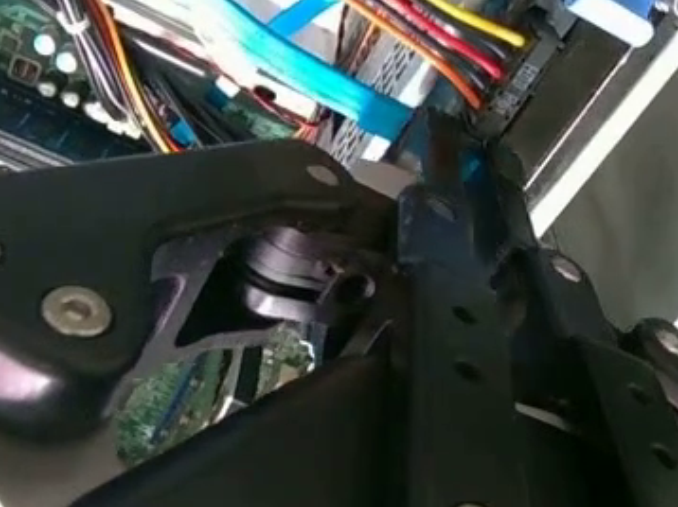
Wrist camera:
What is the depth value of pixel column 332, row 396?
8.1 centimetres
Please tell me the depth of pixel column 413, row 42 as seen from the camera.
14.4 centimetres
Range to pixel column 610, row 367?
9.4 centimetres
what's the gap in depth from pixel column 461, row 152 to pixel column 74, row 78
15.7 centimetres
